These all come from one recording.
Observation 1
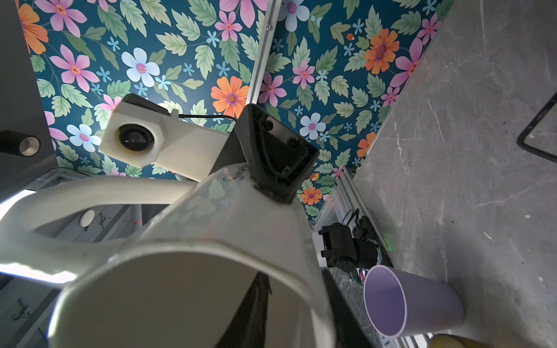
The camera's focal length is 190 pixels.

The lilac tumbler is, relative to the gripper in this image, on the right.
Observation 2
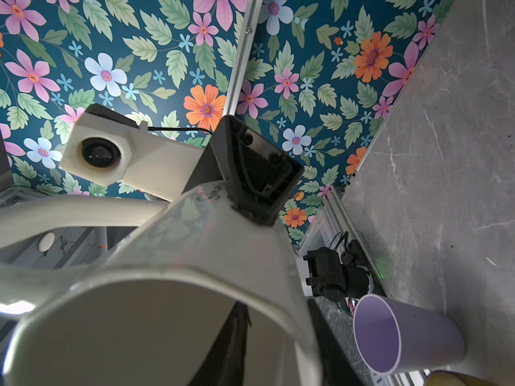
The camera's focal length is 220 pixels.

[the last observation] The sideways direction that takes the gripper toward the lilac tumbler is right.
